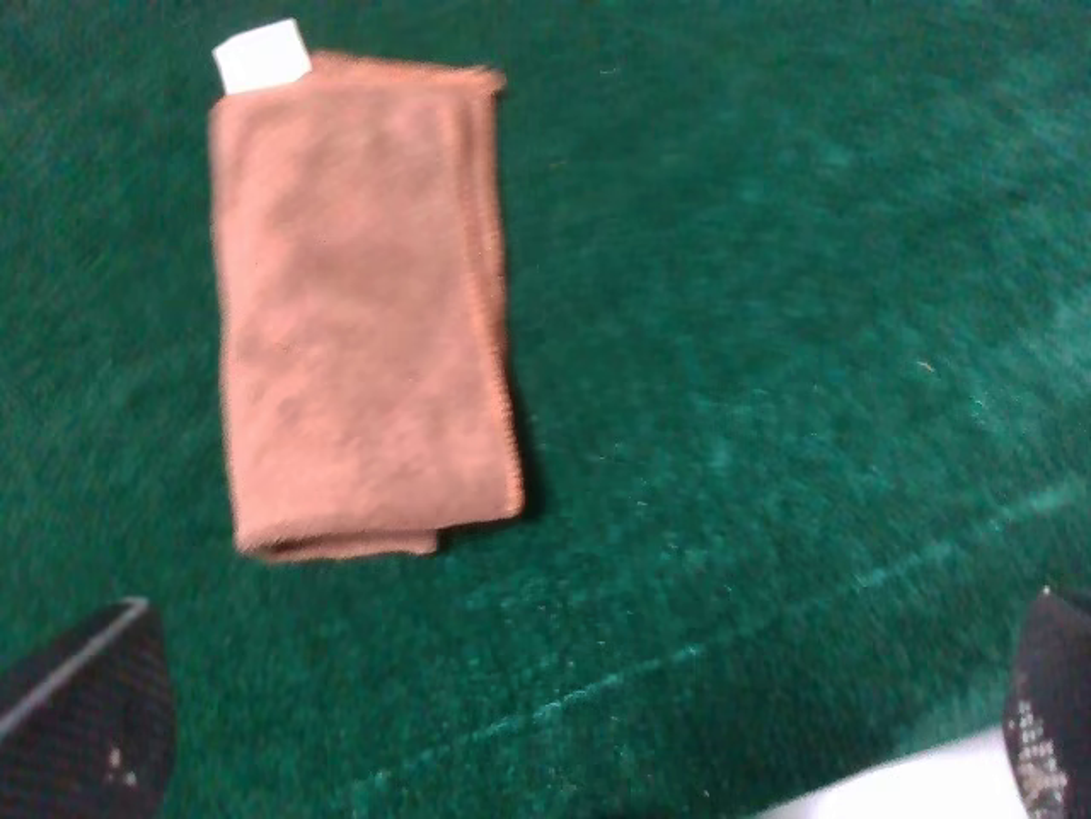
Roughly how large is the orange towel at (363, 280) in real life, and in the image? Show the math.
Actual span ≈ 17.6 cm
Opposite edges: (354, 57), (376, 553)
Apparent span = √((376 − 354)² + (553 − 57)²) = 496 px
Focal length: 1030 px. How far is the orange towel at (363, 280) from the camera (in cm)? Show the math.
Depth = focal length × actual span / apparent span = 1030 × 17.6 / 496 = 36.5 cm
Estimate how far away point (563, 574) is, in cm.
37.3
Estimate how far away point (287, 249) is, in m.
0.352
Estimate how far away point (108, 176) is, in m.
0.386
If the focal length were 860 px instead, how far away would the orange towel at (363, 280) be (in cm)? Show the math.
Depth = focal length × actual span / apparent span = 860 × 17.6 / 496 = 30.5 cm
